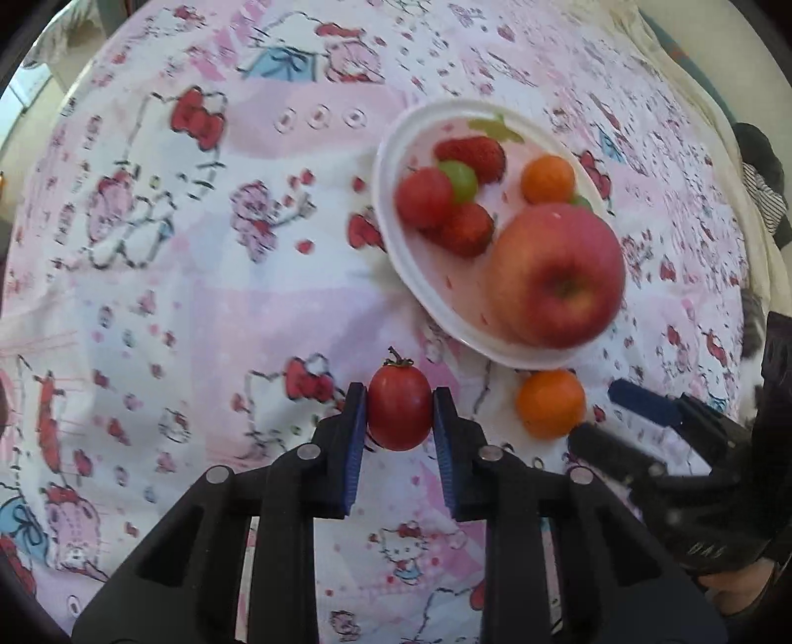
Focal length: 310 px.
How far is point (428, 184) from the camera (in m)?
0.149
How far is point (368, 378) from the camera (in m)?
0.145
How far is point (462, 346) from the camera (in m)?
0.167
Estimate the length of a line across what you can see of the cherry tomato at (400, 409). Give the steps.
Real size ≈ 4.1 cm
Opposite edges: (400, 355), (400, 451)
Size in pixels = 451 - 355 = 96 px
